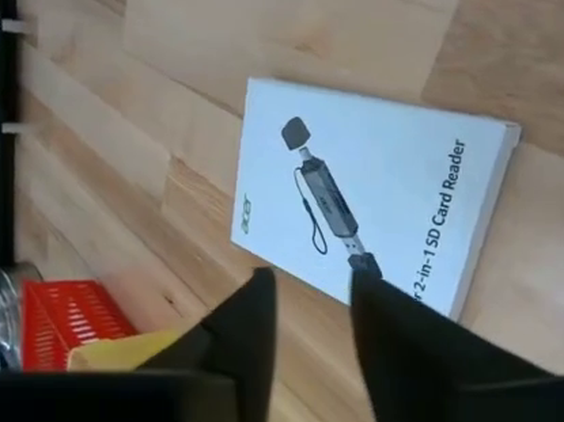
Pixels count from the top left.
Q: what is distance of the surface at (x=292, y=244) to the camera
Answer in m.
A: Roughly 0.199 meters.
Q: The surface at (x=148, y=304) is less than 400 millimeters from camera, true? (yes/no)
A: Yes.
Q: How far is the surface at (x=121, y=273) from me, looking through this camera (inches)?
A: It's about 14.1 inches away.
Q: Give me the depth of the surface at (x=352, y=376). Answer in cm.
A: Its depth is about 20.8 centimeters.
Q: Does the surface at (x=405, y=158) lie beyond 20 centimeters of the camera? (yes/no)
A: No.
